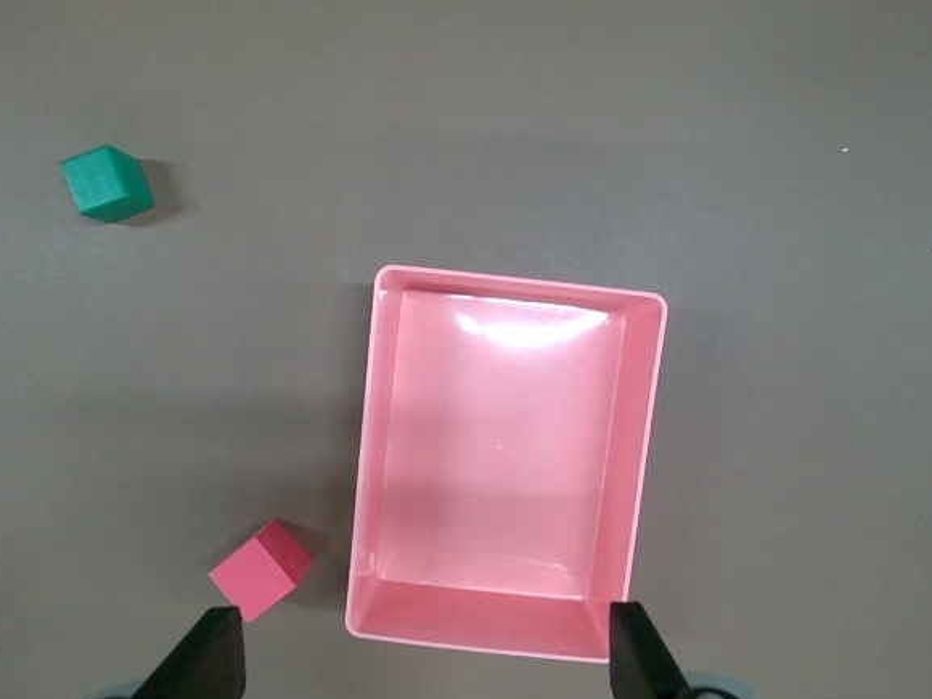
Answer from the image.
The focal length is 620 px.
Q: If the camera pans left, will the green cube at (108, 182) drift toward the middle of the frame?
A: yes
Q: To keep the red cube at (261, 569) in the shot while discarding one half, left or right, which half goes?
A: right
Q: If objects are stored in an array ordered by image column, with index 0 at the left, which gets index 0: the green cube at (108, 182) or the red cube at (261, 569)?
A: the green cube
